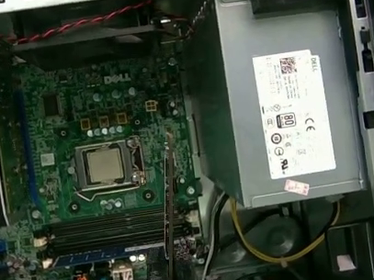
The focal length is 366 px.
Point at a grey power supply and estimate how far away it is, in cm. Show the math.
Location: (285, 108)
Edges: (262, 17), (287, 201)
Apparent size = sqrt((287 - 262)^2 + (201 - 17)^2) = 186 px
True size ≈ 11.7 cm
Depth = focal length * true size / apparent size = 366 * 11.7 / 186 = 23.0 cm
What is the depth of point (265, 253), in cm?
38.2
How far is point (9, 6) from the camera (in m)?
0.21
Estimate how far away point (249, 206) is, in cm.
22.8
